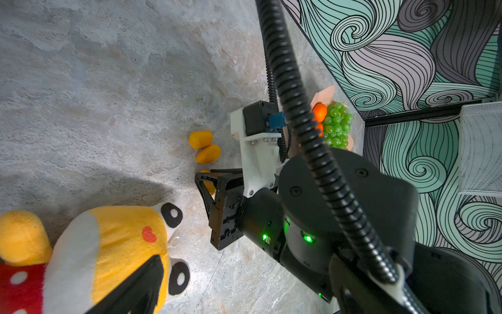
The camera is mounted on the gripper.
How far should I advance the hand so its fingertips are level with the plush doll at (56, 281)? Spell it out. Two centimetres
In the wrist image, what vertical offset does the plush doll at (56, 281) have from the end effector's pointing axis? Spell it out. Down four centimetres
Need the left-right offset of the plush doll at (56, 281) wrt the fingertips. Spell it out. Left fourteen centimetres
